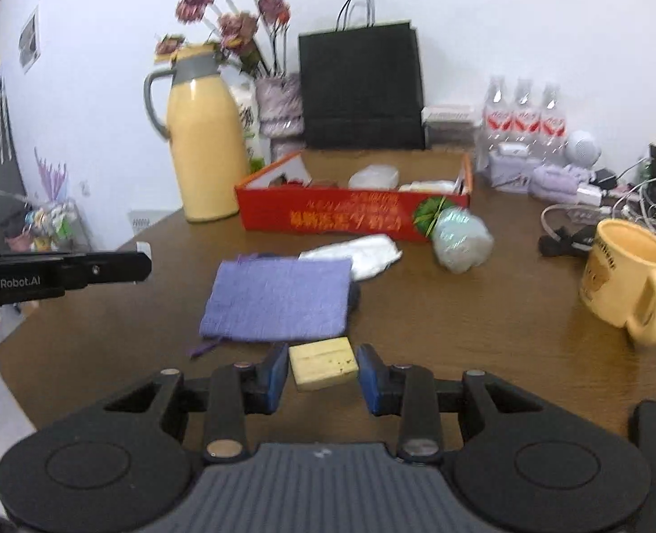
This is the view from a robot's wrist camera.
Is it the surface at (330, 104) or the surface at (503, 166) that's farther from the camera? the surface at (330, 104)
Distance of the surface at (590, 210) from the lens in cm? 45.3cm
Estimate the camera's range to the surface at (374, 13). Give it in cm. 58.5cm
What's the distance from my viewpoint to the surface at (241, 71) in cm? 65.7cm
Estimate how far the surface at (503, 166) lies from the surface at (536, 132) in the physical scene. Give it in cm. 13.2cm
